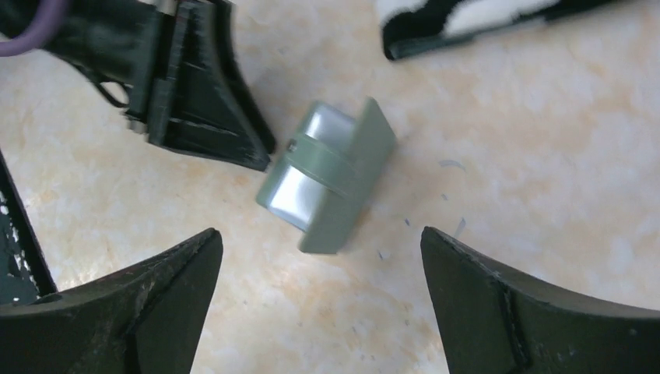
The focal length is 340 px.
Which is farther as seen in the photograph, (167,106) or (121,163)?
(121,163)

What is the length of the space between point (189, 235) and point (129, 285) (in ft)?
0.768

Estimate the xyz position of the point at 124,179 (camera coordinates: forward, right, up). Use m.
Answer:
(0.328, -0.201, 0.010)

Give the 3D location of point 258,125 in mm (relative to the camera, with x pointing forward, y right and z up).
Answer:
(283, -61, 53)

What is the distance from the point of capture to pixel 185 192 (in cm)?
31.2

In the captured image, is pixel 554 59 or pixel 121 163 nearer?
pixel 554 59

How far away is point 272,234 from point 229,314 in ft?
0.249

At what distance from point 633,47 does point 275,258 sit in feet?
1.083

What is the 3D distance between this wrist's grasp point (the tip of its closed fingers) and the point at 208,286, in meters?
0.050

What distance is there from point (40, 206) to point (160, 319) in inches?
13.91

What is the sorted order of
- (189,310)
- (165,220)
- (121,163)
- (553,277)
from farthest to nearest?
(121,163), (165,220), (553,277), (189,310)

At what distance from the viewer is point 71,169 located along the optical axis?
343 millimetres

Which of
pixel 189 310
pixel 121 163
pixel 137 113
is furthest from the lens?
pixel 121 163

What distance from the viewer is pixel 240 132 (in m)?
0.238

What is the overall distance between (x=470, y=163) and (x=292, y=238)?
15.8 centimetres

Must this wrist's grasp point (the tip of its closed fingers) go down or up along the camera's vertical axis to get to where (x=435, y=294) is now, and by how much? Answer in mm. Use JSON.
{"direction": "down", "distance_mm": 20}

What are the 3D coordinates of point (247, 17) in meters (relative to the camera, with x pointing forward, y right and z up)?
(0.335, -0.082, 0.172)

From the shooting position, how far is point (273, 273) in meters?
0.282

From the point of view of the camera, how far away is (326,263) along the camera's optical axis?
275 mm

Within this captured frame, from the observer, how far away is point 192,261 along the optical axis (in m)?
0.116

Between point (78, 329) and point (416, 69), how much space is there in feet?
0.949

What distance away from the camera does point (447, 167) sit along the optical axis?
0.887 feet

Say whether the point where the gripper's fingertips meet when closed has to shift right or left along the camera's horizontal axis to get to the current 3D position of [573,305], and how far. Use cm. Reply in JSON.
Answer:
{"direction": "right", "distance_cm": 5.5}

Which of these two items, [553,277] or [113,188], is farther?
[113,188]

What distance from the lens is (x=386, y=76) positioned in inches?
11.60

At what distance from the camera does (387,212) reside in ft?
0.896

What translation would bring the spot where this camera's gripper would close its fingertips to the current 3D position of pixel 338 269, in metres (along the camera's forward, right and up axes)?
(0.123, 0.011, -0.044)
